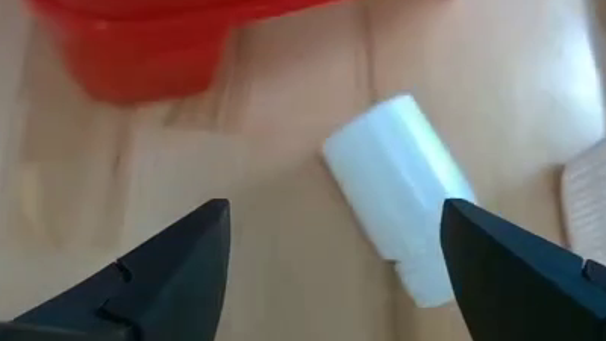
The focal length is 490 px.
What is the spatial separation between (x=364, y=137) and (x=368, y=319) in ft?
0.22

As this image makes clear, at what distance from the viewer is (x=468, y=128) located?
0.22 metres

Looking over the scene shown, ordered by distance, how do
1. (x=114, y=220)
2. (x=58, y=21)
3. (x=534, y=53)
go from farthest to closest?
(x=534, y=53)
(x=114, y=220)
(x=58, y=21)

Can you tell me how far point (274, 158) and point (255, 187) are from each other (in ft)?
0.05

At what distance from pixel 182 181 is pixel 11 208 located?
57mm

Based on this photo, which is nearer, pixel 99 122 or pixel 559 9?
pixel 99 122

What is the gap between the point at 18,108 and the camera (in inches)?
6.90

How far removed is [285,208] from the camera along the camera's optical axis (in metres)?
0.19

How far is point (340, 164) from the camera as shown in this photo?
18.6 cm

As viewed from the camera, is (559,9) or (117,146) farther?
(559,9)

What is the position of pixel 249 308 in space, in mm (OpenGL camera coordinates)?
(-19, -48, -174)

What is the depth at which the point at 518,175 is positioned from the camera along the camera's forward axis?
0.22 meters

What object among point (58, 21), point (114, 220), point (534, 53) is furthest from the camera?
point (534, 53)

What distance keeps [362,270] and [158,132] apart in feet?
0.31

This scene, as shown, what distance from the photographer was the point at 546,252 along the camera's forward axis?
7.8 cm

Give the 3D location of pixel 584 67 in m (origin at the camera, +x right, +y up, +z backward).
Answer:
(0.142, 0.052, -0.244)

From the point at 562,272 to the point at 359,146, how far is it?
113mm

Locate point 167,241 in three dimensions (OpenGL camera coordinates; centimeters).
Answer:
(-2.3, -1.2, -8.3)

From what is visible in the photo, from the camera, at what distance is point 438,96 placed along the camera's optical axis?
22.1 centimetres

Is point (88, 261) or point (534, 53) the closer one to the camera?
point (88, 261)

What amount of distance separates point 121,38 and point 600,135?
220mm

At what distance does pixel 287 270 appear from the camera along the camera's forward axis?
181 mm

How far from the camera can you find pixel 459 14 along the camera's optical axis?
0.784 feet
